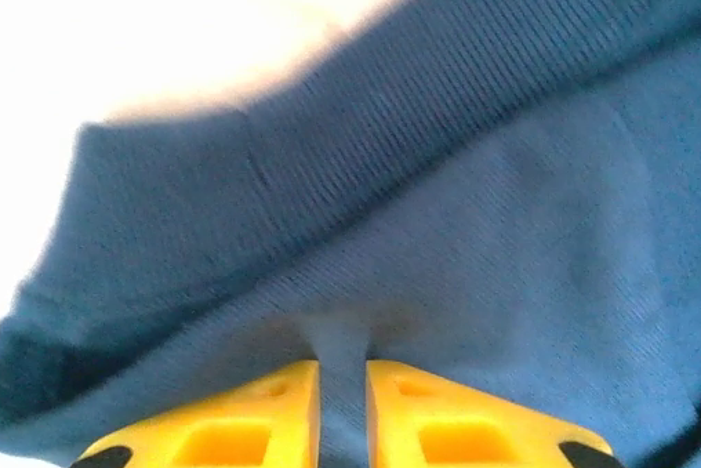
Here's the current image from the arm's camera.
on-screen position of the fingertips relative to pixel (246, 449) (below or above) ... above
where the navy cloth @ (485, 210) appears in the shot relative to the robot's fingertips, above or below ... above
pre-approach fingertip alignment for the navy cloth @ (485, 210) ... right 2.1 cm; up 3.3 cm
